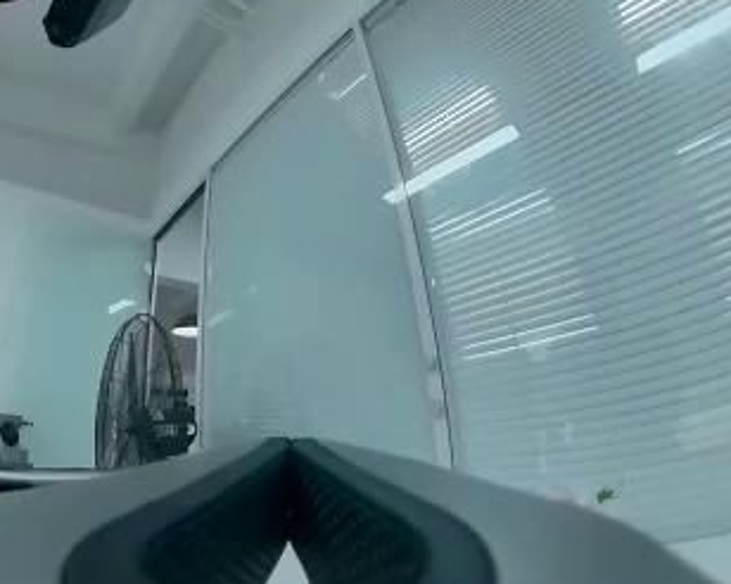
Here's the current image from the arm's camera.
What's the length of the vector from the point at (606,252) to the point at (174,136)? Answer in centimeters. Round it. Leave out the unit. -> 264
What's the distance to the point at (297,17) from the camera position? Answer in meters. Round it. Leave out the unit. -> 1.33
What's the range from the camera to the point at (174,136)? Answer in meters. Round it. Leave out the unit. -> 2.21
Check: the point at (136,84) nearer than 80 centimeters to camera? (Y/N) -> N.
